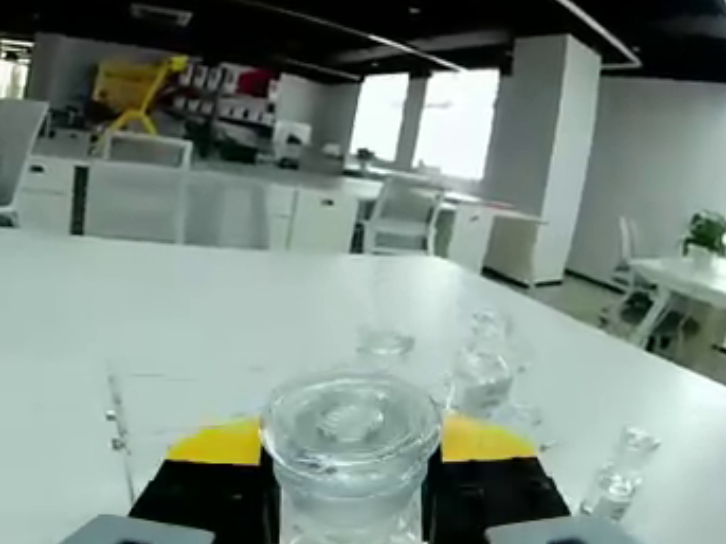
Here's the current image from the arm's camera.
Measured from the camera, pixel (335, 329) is 67.2 cm away.
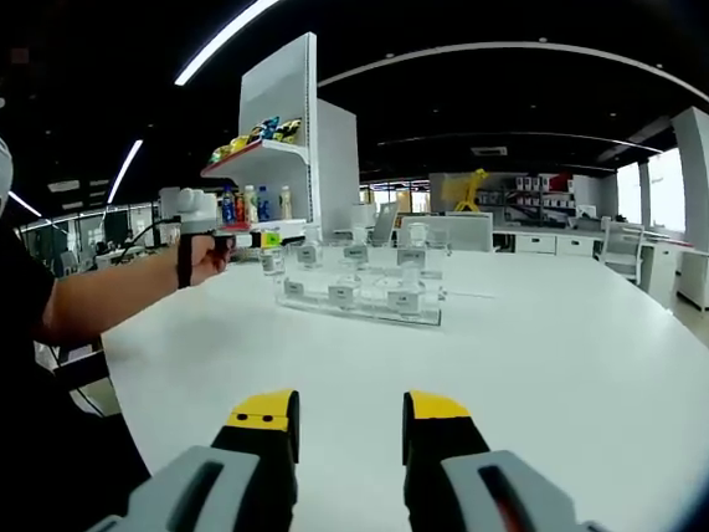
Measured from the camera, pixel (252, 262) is 106.3 cm away.
